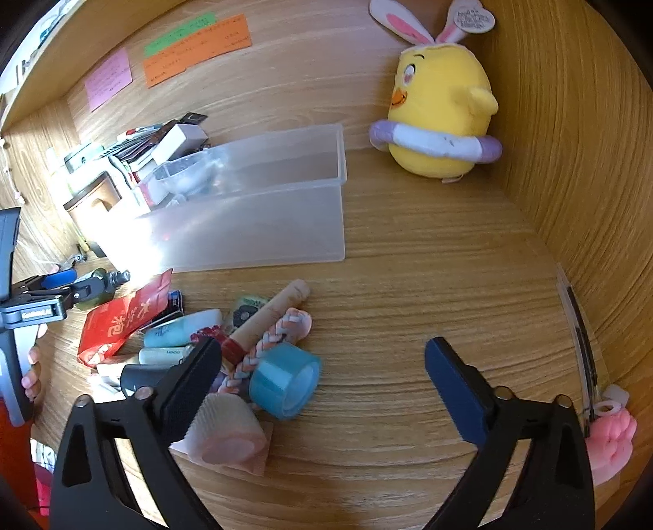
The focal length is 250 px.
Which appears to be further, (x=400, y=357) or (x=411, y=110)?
(x=411, y=110)

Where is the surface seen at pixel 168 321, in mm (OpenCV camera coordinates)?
(-123, 41, 172)

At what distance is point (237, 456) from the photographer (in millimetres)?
92

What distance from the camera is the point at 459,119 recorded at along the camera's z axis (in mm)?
188

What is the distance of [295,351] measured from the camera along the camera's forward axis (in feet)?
0.395

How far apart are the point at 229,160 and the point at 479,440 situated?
1.148 feet

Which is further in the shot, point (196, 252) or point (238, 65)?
point (238, 65)

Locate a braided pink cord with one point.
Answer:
(265, 343)

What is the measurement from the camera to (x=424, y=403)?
118 mm

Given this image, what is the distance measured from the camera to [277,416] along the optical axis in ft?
0.363

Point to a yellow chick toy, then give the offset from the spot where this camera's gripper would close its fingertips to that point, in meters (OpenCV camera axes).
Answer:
(441, 110), offset (0.116, -0.194, 0.062)

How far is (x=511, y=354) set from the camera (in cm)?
12.3

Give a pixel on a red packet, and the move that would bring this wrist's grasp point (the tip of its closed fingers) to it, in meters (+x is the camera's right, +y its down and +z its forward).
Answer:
[118, 322], offset (-0.178, 0.009, 0.036)

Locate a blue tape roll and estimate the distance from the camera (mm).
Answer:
(286, 379), 108 mm

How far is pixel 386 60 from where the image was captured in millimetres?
267

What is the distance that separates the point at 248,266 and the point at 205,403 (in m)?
0.139

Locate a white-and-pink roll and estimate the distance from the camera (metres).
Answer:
(229, 432), 0.084 metres

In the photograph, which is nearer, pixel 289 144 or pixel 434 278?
pixel 434 278

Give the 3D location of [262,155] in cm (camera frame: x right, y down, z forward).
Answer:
(-7.4, -14.4, 28.7)

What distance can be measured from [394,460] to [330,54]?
17.66 inches

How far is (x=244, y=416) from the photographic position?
96mm

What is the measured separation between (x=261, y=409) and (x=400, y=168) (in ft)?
1.042
